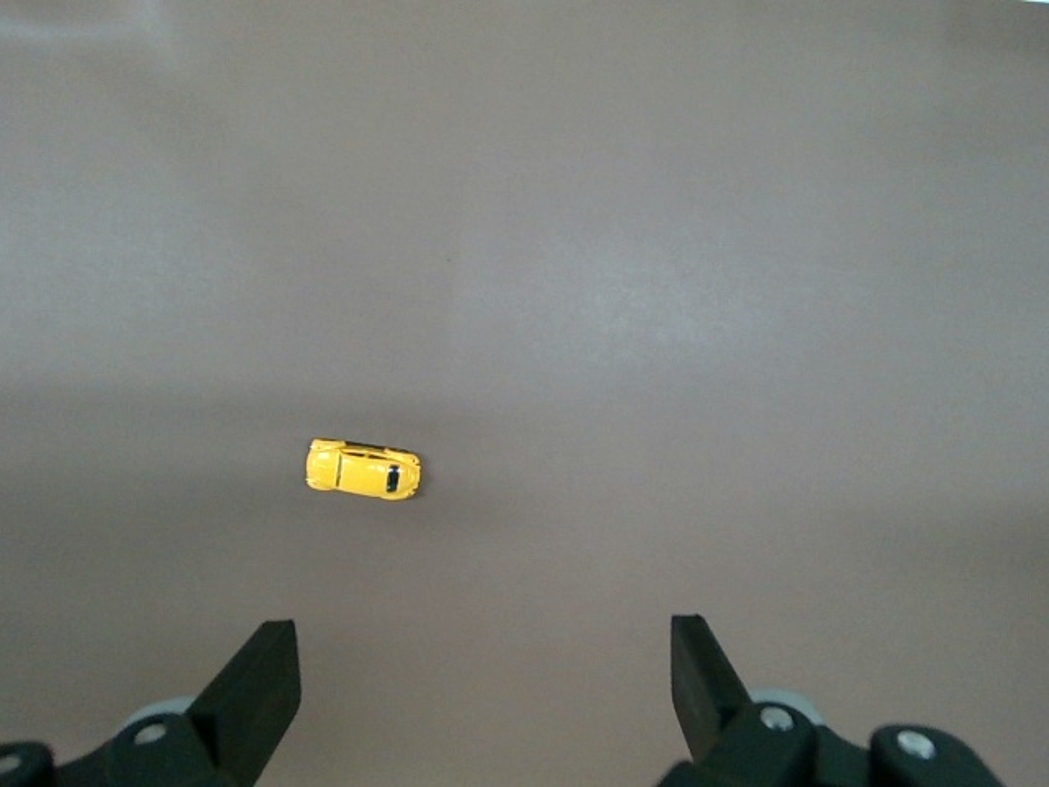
**Question:** is the yellow beetle car thinner than 80 mm across
True or false?
**Answer:** True

**Question:** Can u tell how long the yellow beetle car is
(in mm)
**Answer:** About 103 mm

